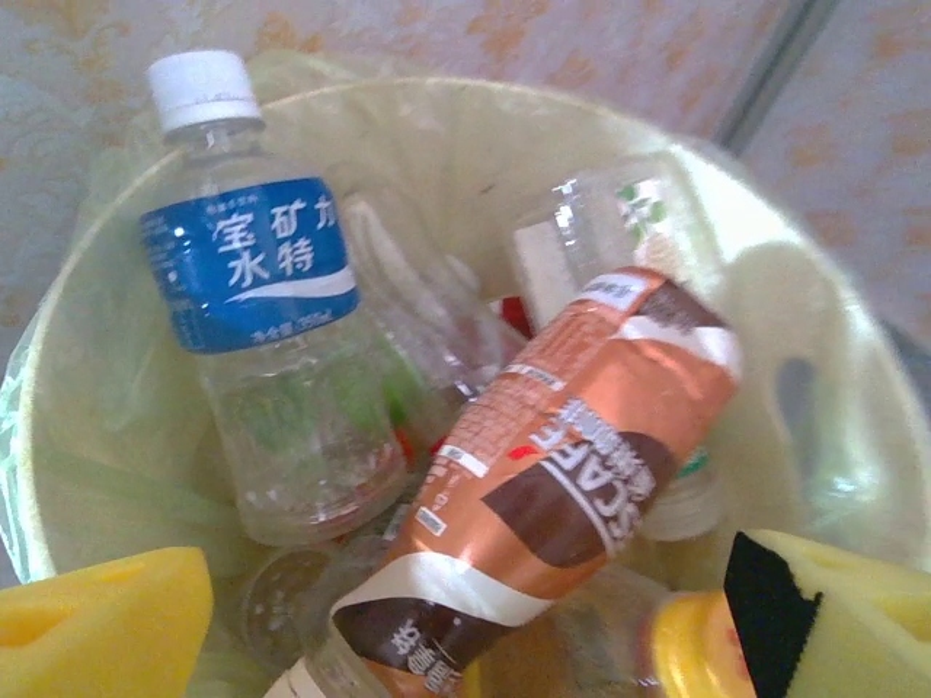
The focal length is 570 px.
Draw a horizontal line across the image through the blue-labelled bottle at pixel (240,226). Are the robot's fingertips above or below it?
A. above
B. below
B
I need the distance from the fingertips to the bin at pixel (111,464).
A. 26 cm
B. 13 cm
B
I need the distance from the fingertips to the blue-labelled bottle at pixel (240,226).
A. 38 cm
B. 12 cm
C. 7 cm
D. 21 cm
B
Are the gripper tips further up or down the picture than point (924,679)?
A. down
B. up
B
